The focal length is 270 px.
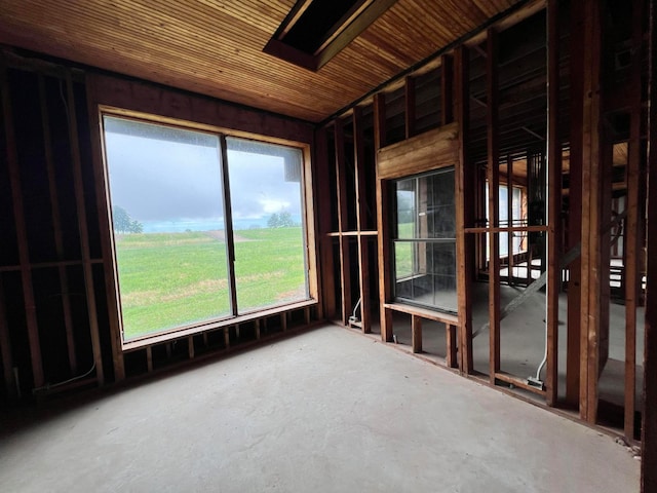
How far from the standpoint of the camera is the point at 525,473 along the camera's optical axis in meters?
1.65

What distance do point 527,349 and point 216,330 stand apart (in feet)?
13.0

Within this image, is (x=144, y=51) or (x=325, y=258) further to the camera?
(x=325, y=258)

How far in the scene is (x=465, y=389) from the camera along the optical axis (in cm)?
256

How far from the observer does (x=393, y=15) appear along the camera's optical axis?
2.29 meters

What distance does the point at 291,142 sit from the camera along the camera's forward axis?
14.2ft

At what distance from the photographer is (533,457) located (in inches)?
69.6

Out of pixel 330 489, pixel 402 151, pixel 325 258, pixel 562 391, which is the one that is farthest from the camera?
pixel 325 258

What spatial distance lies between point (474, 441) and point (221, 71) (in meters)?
4.15

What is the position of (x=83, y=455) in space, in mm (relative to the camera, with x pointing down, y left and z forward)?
(1517, 1778, 1951)

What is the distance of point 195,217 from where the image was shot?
3.61m

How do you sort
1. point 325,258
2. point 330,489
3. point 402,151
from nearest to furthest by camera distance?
1. point 330,489
2. point 402,151
3. point 325,258

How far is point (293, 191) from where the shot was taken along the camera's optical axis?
452 centimetres

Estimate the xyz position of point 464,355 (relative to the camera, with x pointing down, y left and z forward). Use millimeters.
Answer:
(1122, -1396, 2758)

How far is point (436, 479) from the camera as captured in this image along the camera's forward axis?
1647 millimetres

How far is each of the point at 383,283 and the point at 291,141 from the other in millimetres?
2662

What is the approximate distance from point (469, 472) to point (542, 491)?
1.21 ft

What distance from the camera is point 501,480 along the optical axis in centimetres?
162

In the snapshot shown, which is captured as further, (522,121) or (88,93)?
(522,121)

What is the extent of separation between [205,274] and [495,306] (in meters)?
3.47

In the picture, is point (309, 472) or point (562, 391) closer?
point (309, 472)

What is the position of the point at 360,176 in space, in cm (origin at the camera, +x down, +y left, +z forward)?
(-103, -47, 393)

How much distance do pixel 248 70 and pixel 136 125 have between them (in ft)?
5.04
